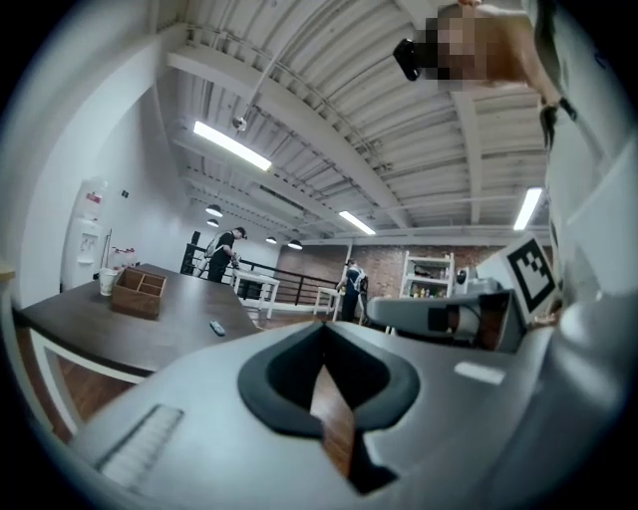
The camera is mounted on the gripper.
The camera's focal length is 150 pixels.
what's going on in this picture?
a fisheye view from a gripper shows a bright room with a white beamed ceiling, a dark table holding a wooden box and a cup, and a few people around.
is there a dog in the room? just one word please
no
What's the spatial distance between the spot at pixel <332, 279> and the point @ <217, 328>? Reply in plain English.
A string stretched from the spot at pixel <332, 279> to the point @ <217, 328> would measure 15.6 ft.
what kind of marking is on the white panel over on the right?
it has a black and white square marker pattern, like a blocky code.
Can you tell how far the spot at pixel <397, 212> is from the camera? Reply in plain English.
Measured from the camera, the spot at pixel <397, 212> is 10.0 ft away.
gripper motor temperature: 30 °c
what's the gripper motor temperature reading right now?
30 °c
